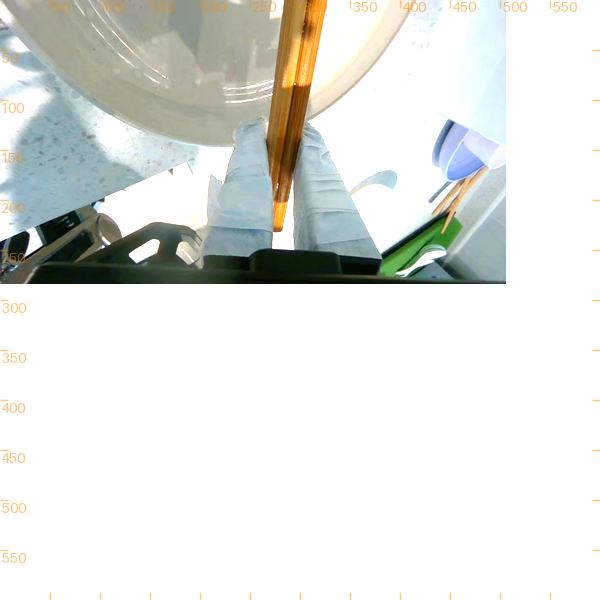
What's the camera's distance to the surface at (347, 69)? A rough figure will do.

16 cm.

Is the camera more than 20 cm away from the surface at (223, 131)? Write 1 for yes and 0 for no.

0

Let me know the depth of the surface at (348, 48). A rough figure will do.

16 cm.

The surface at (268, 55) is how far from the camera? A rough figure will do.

16 cm.

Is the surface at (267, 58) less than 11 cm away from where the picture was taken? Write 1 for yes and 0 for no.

0

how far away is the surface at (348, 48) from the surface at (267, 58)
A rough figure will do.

5 cm.

